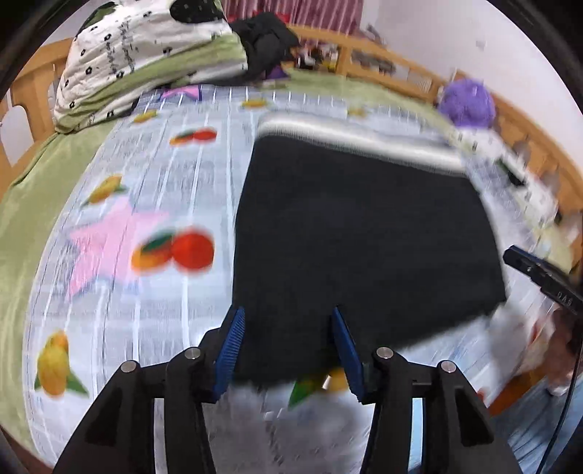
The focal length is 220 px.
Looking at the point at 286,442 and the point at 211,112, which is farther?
the point at 211,112

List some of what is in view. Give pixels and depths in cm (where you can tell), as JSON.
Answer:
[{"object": "bed", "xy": [44, 204]}, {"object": "black pants", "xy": [364, 233], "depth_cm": 19.3}]

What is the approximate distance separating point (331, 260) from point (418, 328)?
0.312 ft

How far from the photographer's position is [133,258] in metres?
0.175

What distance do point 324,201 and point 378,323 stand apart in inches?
4.74

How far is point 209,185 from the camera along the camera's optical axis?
0.248m

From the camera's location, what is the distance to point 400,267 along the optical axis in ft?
0.587

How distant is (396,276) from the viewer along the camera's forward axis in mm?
174

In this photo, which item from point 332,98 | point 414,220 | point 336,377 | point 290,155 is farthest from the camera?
point 332,98

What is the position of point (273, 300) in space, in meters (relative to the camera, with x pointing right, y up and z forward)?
(-0.010, -0.033, 0.153)

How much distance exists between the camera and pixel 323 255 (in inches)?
6.97

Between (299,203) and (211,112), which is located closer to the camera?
(299,203)

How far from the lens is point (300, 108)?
41.4 cm

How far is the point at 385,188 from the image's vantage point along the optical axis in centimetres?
23.4

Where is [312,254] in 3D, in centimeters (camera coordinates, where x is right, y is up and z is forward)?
(2.0, -0.1, 17.7)

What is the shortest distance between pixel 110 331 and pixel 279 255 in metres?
0.156

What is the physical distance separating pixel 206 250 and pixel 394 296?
0.167 meters

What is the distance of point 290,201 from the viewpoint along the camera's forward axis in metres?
0.205
